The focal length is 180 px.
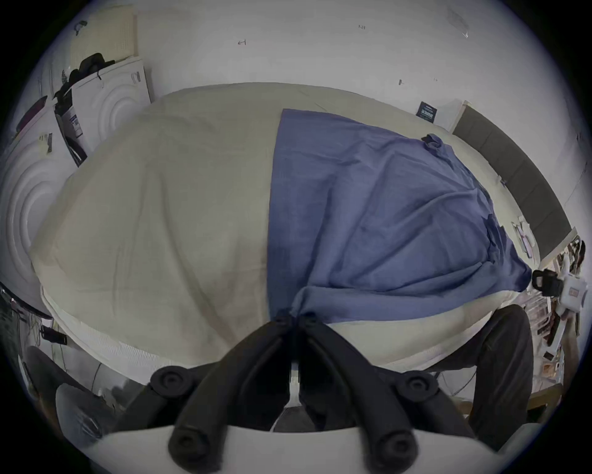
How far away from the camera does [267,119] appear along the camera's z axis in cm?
33.8

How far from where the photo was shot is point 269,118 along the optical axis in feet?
1.13

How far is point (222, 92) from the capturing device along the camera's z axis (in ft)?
1.64

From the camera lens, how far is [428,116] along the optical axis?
83.9 centimetres

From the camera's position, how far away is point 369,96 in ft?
2.67

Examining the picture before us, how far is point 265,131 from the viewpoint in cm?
30.5
